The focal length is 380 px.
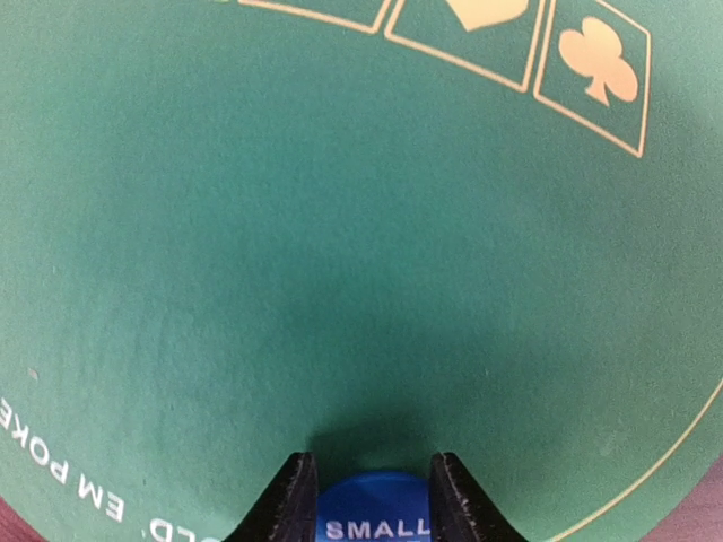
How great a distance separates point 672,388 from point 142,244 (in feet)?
0.580

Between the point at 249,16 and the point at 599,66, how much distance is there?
0.109 m

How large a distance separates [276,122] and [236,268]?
3.8cm

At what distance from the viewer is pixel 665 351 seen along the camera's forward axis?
10.1cm

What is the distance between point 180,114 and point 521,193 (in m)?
0.095

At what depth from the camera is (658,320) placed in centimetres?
10.1

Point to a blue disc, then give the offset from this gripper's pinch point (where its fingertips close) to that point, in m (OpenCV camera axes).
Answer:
[373,526], offset (0.000, 0.018, -0.001)

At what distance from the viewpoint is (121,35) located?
0.087 meters

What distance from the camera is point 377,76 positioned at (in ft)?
0.304

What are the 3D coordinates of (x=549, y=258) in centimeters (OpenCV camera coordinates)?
(5.0, -0.3, 9.7)

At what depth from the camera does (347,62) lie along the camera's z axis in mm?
92

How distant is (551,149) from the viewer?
9.6 cm

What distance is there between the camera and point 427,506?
0.092 m

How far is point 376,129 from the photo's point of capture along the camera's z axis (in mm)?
93

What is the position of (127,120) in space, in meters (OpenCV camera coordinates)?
(-0.068, -0.042, 0.089)
